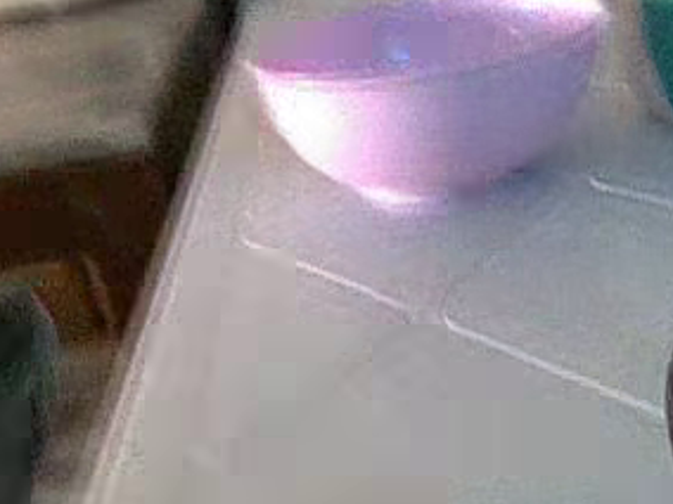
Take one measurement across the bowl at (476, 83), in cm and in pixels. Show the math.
Actual span ≈ 12.0 cm
Edge pixels: (276, 129), (595, 56)
Apparent span = sqrt((595 - 276)^2 + (129 - 56)^2) = 327 px
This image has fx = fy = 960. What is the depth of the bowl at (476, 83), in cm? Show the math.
Depth = focal length * actual span / apparent span = 960 * 12.0 / 327 = 35.2 cm
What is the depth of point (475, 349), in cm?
28.0
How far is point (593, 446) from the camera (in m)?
0.233
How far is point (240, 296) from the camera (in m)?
0.336
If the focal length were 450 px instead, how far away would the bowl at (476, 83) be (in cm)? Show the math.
Depth = focal length * actual span / apparent span = 450 * 12.0 / 327 = 16.5 cm
